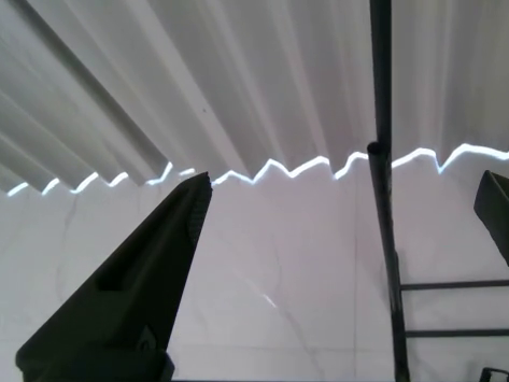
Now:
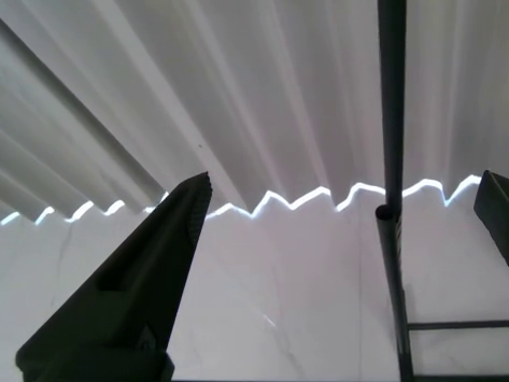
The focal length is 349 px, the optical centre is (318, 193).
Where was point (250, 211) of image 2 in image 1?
[251, 178]
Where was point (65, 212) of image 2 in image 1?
[70, 183]
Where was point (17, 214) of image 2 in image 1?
[25, 185]
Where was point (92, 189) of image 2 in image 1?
[97, 161]
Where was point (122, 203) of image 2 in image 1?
[126, 175]
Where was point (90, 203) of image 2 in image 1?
[96, 175]
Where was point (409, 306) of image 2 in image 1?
[402, 269]
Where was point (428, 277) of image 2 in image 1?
[421, 241]
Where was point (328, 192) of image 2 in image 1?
[327, 161]
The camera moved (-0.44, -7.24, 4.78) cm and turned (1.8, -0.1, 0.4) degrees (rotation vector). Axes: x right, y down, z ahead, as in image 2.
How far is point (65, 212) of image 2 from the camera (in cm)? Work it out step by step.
Match in image 1: (70, 183)
Lens distortion: too large to triangulate
Depth ≈ 154.3 cm
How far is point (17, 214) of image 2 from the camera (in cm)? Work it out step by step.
Match in image 1: (25, 185)
Lens distortion: too large to triangulate
Depth ≈ 160.3 cm
